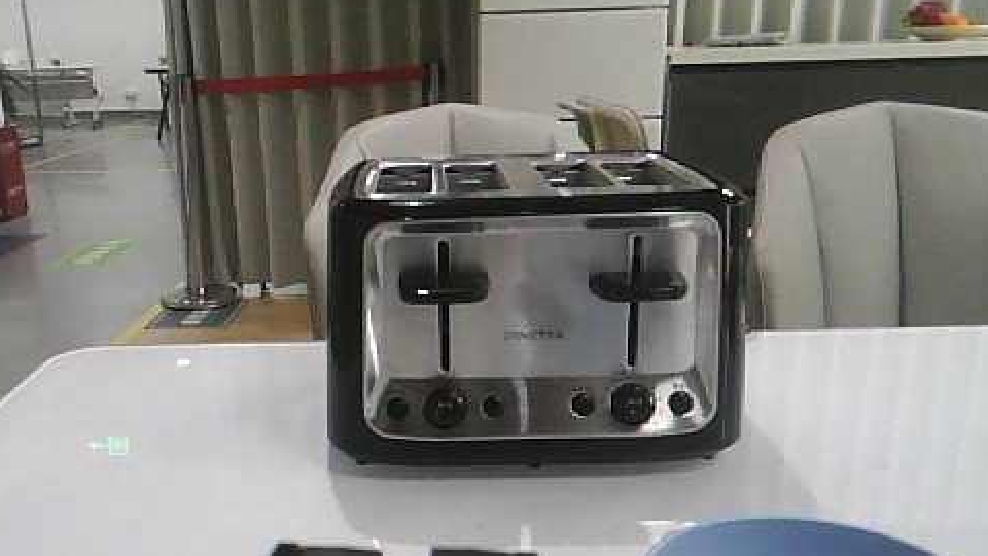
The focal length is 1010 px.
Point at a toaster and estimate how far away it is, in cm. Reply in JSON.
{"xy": [536, 307], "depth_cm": 61.2}
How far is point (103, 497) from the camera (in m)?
0.632
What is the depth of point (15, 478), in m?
0.663
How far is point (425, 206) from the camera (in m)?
0.600
